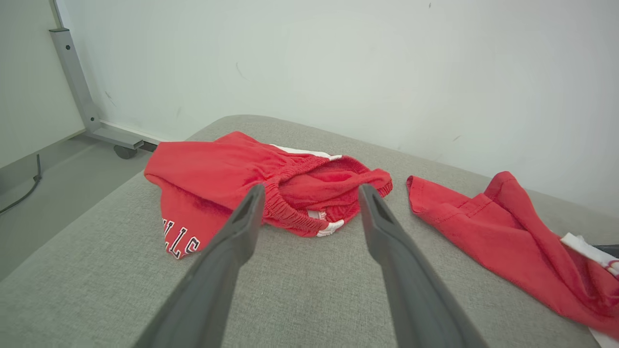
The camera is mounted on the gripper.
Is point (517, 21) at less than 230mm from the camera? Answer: No
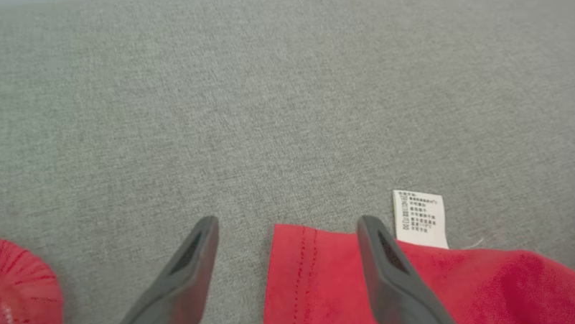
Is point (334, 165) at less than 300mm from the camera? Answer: Yes
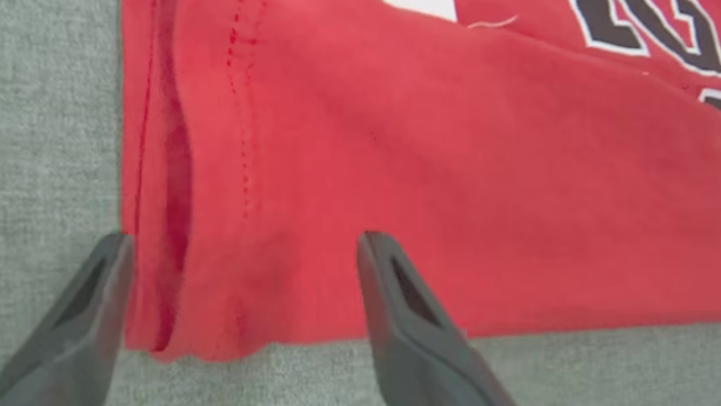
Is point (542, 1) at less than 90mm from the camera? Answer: No
